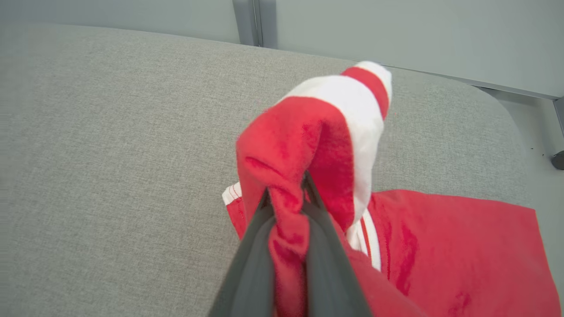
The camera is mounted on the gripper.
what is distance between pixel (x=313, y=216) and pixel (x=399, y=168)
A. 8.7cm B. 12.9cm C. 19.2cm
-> C
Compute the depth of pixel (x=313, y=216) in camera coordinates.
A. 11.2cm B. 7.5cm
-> B
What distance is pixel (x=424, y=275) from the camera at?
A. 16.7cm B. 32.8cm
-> A
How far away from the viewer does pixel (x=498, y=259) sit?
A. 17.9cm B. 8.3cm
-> A
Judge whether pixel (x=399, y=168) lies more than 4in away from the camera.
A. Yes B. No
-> A
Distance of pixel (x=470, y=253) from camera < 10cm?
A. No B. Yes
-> A
